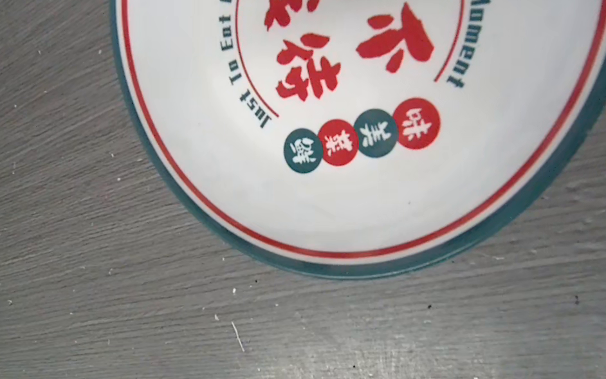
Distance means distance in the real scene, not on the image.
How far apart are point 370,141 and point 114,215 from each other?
0.582ft

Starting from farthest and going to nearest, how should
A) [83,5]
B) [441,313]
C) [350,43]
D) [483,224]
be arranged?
[83,5] → [441,313] → [350,43] → [483,224]

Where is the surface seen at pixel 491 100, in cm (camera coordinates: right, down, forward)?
(6.6, -3.0, 15.2)

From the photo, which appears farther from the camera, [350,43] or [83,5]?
[83,5]

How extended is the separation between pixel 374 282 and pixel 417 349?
3.4cm

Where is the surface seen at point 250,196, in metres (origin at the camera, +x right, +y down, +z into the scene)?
(-0.024, 0.002, 0.196)

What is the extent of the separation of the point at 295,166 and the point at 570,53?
108 millimetres

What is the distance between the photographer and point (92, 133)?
0.871 ft

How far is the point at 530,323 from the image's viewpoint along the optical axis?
18.4 cm

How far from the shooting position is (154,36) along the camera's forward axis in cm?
19.8

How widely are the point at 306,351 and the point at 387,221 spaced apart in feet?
0.313

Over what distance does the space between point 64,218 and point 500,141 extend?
0.890ft

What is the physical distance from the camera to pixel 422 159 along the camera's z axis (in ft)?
0.548

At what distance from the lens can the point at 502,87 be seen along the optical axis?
15.0 centimetres

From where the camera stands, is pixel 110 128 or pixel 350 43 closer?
pixel 350 43

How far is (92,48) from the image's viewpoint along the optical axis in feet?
0.827

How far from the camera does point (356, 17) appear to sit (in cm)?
17.0

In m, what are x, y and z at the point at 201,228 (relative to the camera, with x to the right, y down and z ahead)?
(-0.058, 0.020, 0.245)

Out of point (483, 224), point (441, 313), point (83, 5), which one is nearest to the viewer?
point (483, 224)

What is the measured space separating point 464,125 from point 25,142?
0.284 m

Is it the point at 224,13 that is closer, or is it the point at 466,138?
the point at 466,138

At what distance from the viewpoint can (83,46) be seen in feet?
0.835

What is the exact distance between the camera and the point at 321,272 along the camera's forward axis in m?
0.180
